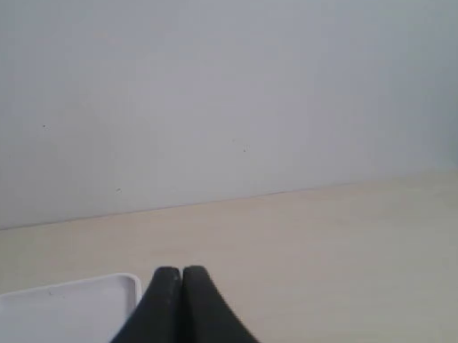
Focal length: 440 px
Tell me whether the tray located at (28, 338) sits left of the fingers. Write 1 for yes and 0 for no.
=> 1
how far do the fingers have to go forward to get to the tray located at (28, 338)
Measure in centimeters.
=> 26.8 cm forward.
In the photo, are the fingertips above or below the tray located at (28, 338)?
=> In the photo, the fingertips are above the tray located at (28, 338).
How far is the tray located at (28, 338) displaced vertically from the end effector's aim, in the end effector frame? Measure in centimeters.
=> Go 23.8 cm down.
